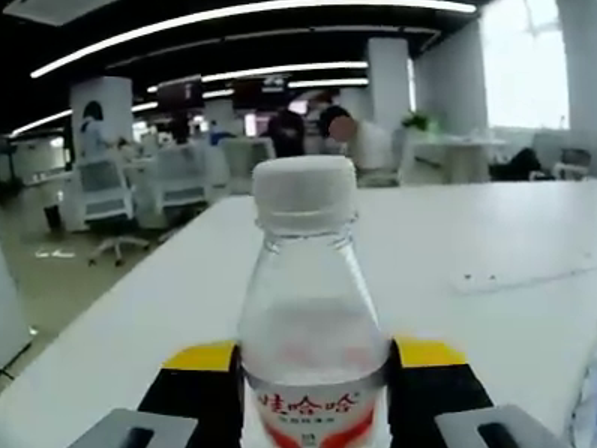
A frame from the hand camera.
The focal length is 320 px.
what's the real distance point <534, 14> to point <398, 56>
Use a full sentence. The Euclidean distance from point <534, 14> to point <398, 56> measures 309.5 centimetres.
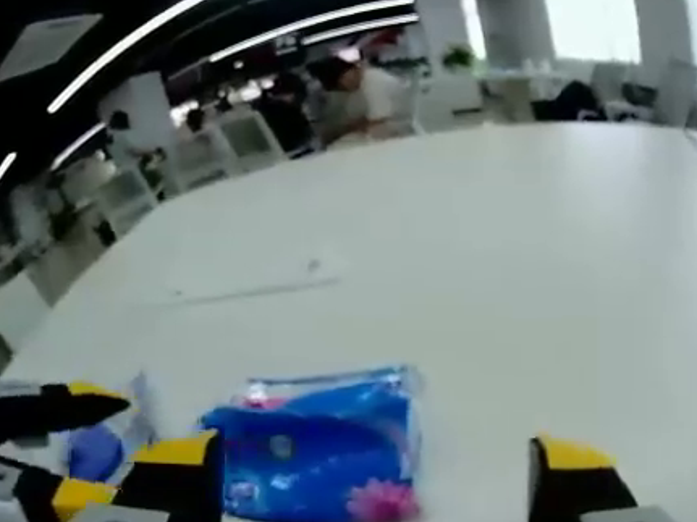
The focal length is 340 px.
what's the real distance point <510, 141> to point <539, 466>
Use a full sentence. The Euclidean distance from point <510, 141> to point <539, 466> measures 69.8 centimetres.
